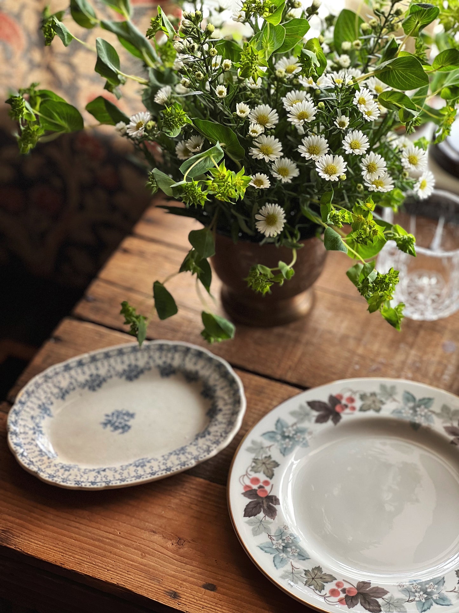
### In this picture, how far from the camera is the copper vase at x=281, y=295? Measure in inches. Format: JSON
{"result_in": 35.5}

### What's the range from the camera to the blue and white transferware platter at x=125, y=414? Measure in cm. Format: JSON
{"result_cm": 87.2}

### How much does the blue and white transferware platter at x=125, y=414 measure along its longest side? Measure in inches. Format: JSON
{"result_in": 9.4}

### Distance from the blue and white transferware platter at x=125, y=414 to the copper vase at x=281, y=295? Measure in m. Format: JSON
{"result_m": 0.200}

